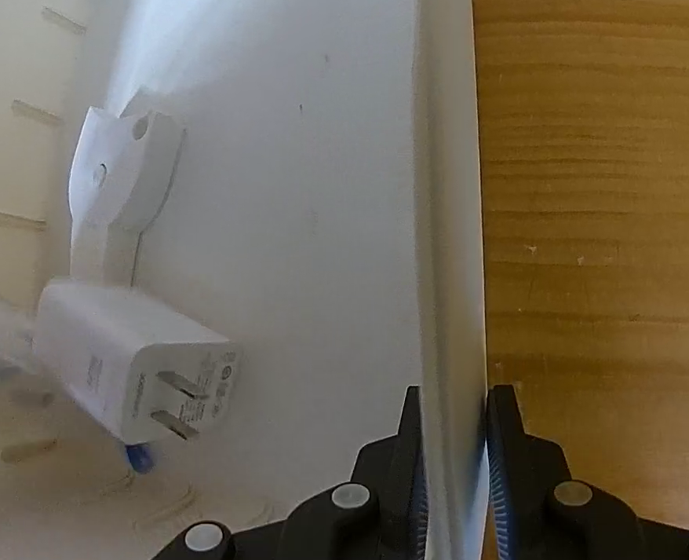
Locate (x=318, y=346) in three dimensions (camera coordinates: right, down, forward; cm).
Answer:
(-2.0, 4.8, 35.1)

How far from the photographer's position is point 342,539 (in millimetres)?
71

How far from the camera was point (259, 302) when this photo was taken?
0.373 meters

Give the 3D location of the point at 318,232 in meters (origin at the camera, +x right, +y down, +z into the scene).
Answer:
(-0.019, -0.035, 0.357)

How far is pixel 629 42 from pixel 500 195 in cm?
15.9

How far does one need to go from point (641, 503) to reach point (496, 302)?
7.08 inches

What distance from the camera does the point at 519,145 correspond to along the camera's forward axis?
314 mm

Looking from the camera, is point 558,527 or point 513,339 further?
point 513,339

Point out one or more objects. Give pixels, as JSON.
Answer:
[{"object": "white plug-in charger block", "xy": [137, 362]}]

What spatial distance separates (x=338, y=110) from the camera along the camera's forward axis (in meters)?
0.359

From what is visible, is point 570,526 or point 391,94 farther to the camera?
point 391,94

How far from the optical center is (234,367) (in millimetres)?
368

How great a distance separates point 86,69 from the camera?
49.9cm

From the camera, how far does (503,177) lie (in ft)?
1.040

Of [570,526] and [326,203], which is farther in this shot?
[326,203]

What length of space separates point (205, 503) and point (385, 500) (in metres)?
0.364

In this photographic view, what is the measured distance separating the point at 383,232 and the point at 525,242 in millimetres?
98

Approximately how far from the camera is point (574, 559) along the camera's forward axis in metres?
0.061
